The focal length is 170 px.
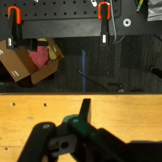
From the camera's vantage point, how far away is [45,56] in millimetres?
1248

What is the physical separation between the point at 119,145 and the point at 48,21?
0.438 m

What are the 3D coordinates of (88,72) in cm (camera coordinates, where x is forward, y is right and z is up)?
(133.3, 6.1, 7.0)

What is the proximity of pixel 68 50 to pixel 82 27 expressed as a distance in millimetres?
891

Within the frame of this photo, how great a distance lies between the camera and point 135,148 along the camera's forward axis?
0.080m

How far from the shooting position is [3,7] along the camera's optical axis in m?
0.477

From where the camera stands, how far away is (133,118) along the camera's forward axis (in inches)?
15.14

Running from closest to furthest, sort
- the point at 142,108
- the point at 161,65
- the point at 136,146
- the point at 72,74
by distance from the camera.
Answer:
1. the point at 136,146
2. the point at 142,108
3. the point at 161,65
4. the point at 72,74

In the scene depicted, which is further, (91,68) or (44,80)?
(44,80)

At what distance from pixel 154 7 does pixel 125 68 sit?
90.3 centimetres

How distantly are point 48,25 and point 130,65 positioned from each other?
3.013ft

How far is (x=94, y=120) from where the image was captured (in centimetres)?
40.4

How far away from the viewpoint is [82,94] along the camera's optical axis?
15.74 inches

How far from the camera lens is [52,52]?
1.251 meters

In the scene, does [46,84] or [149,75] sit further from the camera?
[46,84]

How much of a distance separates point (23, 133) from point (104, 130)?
40.9cm

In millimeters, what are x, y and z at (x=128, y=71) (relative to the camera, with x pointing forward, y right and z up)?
(1262, 376, 76)

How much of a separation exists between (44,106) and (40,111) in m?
0.018

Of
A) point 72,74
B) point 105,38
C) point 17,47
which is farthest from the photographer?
point 72,74

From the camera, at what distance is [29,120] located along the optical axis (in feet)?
1.456

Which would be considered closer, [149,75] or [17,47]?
[17,47]

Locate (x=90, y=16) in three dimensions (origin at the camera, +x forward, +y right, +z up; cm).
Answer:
(42.9, 2.5, 16.6)

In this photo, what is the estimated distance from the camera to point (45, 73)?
4.129 feet
